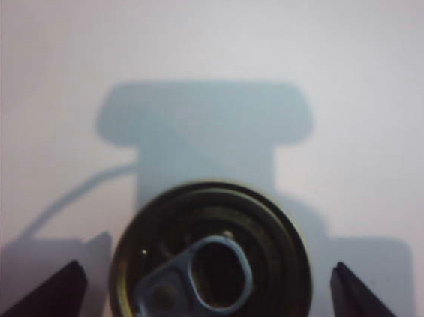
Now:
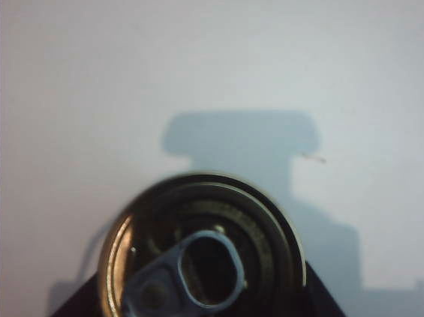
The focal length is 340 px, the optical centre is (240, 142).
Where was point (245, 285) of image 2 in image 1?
moved
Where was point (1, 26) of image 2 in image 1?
out of view
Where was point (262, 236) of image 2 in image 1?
moved
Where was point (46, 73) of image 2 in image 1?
out of view
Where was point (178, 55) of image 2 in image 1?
out of view
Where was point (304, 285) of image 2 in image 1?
on the gripper
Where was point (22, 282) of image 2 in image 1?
out of view
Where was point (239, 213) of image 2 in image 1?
moved
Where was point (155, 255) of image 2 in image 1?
on the gripper
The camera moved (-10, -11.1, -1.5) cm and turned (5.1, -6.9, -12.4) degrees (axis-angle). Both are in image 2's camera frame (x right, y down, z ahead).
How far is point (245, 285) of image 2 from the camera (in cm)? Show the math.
Match in image 1: it moved, so can't triangulate
Depth ≈ 8.7 cm
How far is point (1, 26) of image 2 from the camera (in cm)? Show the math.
Match in image 1: out of view, so can't triangulate
Depth ≈ 20.3 cm
